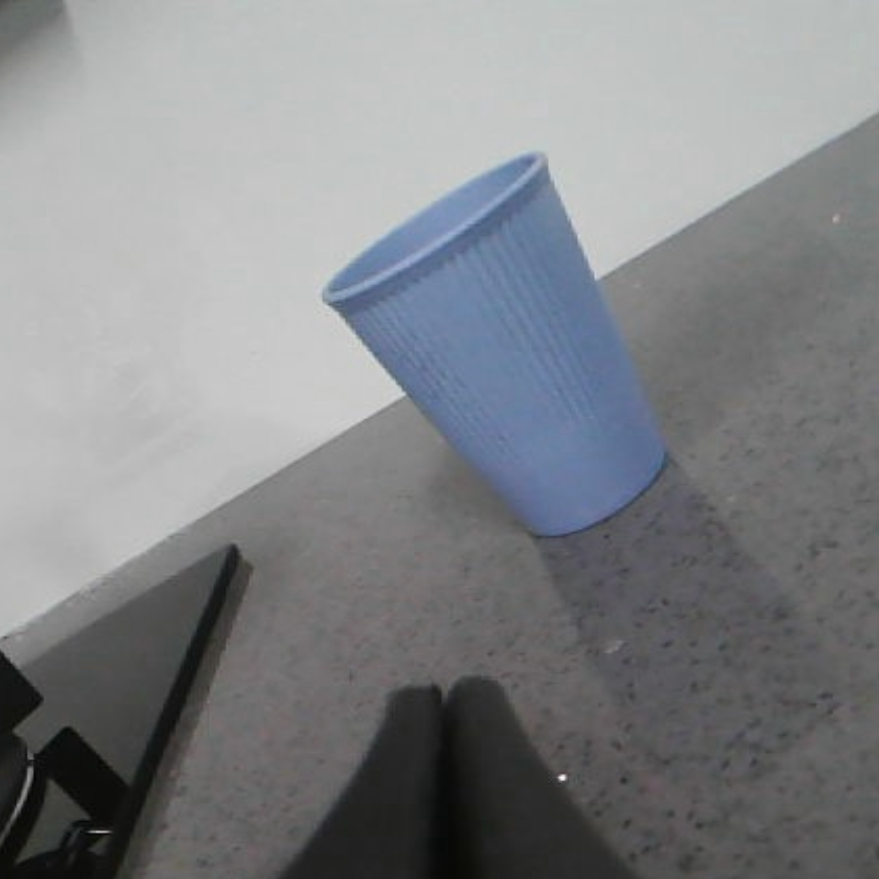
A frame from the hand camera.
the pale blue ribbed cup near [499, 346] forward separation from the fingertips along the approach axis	19.7 cm.
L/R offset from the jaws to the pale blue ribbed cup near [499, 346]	Right by 1.2 cm.
